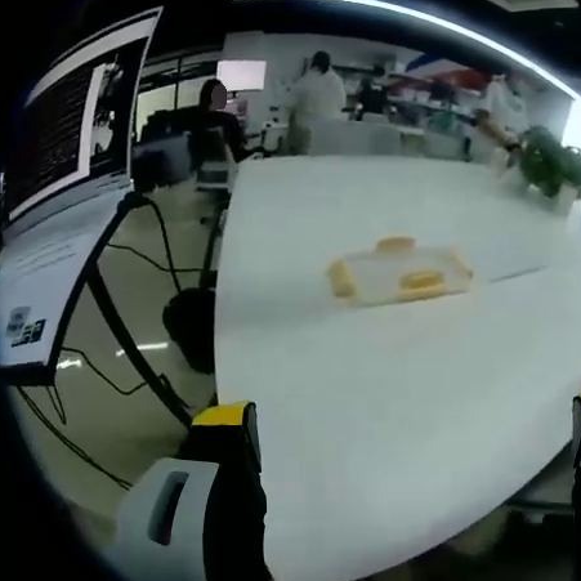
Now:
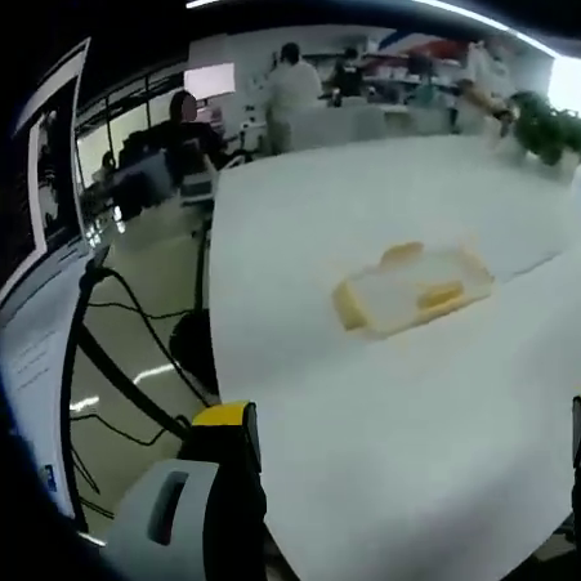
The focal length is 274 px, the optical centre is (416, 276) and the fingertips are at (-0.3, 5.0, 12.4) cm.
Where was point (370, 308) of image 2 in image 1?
[360, 283]
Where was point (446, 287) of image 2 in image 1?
[426, 273]
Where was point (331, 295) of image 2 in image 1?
[328, 270]
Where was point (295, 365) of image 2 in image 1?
[286, 319]
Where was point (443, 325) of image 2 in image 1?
[424, 307]
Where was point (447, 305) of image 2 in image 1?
[428, 291]
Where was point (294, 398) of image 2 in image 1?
[281, 348]
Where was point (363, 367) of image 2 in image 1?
[345, 327]
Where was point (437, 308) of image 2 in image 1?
[418, 291]
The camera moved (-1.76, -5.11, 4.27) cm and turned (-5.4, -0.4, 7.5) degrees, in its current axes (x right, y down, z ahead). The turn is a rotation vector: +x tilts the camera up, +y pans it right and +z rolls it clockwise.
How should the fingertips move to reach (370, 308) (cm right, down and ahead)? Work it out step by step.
Same point in image 1: (360, 283)
Lens distortion: small
With the camera's turn undone = (360, 283) rotated by (5.4, 0.4, -7.5) degrees = (362, 264)
Disparity in y = 264 - 308 = -44 px
Pixels from centre = 264 - 276 = -12 px
Depth = (focal length * move down - pixels from centre * move ahead) / disparity = (274 * (-5.11) - (-12) * 4.27) / (-44) = (-1400.14 - (-51.24)) / (-44) = -1348.9 / (-44) = 30.7 cm
Right of the camera = (x - centre x) * depth / focal length = (370 - 416) * 30.7 / 274 = -5.2 cm
Down from the camera = (y - centre y) * depth / focal length = (308 - 276) * 30.7 / 274 = 3.6 cm
From the fingertips = (right, down, depth) - fingertips = (-5.2, 3.6, 30.7) - (-0.3, 5.0, 12.4) = (-4.9, -1.4, 18.3) cm
Between the fingers? no
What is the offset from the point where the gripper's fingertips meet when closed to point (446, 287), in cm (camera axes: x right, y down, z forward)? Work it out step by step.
Same point in image 1: (426, 273)
Lens distortion: small
With the camera's turn undone = (426, 273) rotated by (5.4, 0.4, -7.5) degrees = (426, 246)
Disparity in y = 246 - 287 = -41 px
Pixels from centre = 246 - 276 = -30 px
Depth = (focal length * move down - pixels from centre * move ahead) / disparity = (274 * (-5.11) - (-30) * 4.27) / (-41) = (-1400.14 - (-128.1)) / (-41) = -1272.04 / (-41) = 31.0 cm
Right of the camera = (x - centre x) * depth / focal length = (446 - 416) * 31.0 / 274 = 3.4 cm
Down from the camera = (y - centre y) * depth / focal length = (287 - 276) * 31.0 / 274 = 1.2 cm
From the fingertips = (right, down, depth) - fingertips = (3.4, 1.2, 31.0) - (-0.3, 5.0, 12.4) = (3.7, -3.8, 18.6) cm
Between the fingers? no
